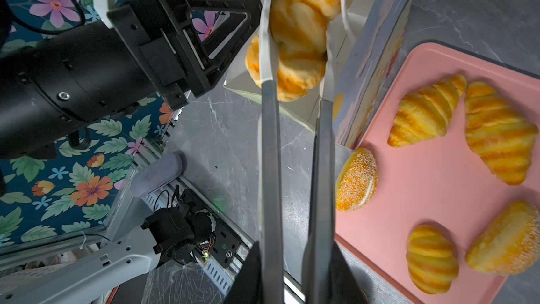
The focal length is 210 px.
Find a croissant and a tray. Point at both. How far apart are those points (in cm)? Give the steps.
Croissant: at (500, 133), depth ≈ 30.5 cm
Tray: at (458, 196), depth ≈ 35.2 cm
Gap across the image ≈ 10.0 cm
Depth gap = 35.2 − 30.5 = 4.7 cm
Distance = √(gap across the image² + depth gap²) = √(10.0² + 4.7²) = 11.0 cm
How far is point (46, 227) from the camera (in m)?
0.528
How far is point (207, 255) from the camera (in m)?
0.502
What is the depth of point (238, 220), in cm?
49.5
